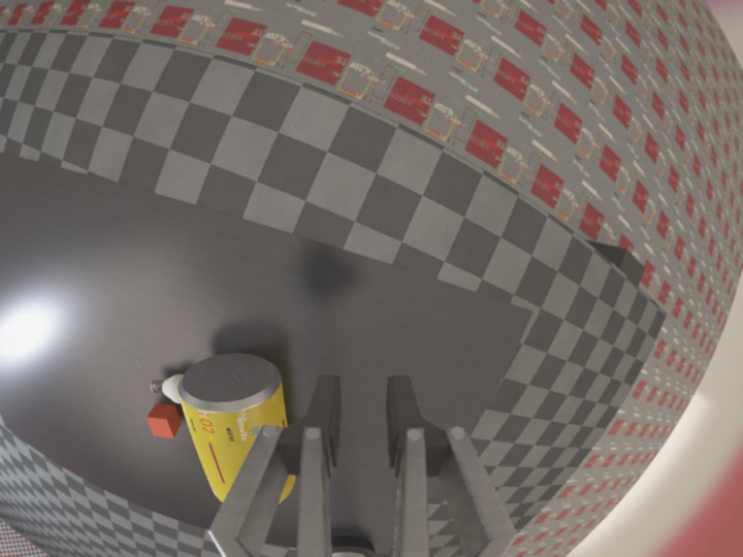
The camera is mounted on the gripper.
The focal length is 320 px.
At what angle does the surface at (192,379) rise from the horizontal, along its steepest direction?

~90°

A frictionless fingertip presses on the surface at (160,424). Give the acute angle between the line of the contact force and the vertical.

~1°

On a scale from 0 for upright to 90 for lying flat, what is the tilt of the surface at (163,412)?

~0°

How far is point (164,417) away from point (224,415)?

~11.1 centimetres

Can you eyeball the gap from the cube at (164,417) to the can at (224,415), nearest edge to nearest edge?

~3.6 centimetres

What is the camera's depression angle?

~74°

